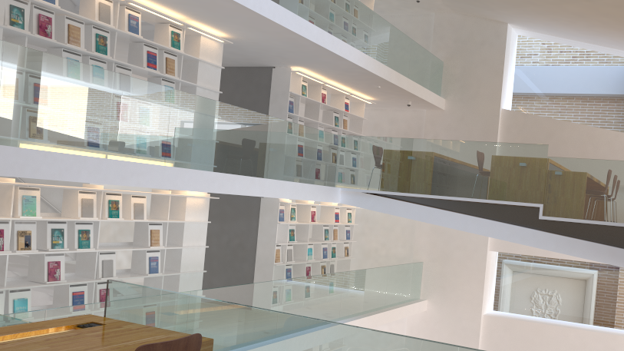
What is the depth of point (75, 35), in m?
6.85
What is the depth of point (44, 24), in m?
6.54
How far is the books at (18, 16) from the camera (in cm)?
627.7
